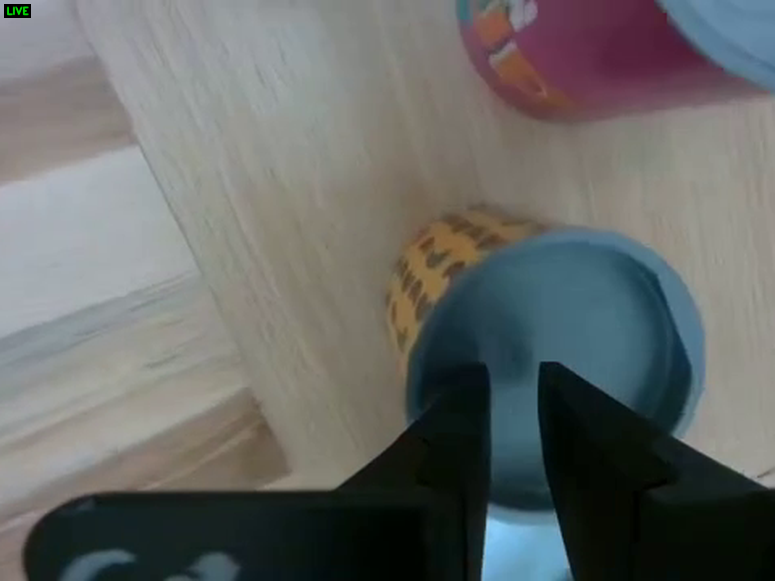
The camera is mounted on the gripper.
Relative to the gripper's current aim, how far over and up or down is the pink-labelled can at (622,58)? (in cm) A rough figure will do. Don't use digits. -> Right by two centimetres, up by six centimetres
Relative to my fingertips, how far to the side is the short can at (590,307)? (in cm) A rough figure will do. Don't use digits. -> Right by two centimetres
